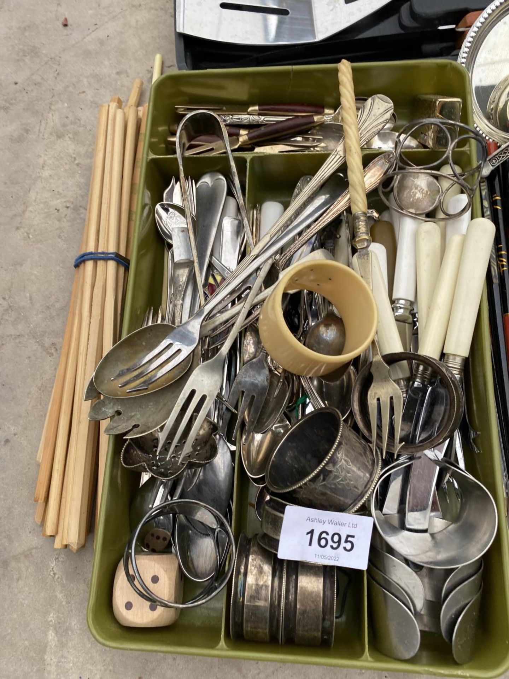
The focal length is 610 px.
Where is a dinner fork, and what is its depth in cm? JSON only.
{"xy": [205, 384], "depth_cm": 33.7}
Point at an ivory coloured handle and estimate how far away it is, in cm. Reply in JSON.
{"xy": [469, 286], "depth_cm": 35.0}
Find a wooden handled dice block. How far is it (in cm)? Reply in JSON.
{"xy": [157, 582], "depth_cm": 34.6}
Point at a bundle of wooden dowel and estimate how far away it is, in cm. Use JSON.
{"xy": [92, 330], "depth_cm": 41.4}
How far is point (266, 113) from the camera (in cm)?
42.6
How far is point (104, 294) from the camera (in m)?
0.42
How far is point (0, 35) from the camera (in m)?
0.54
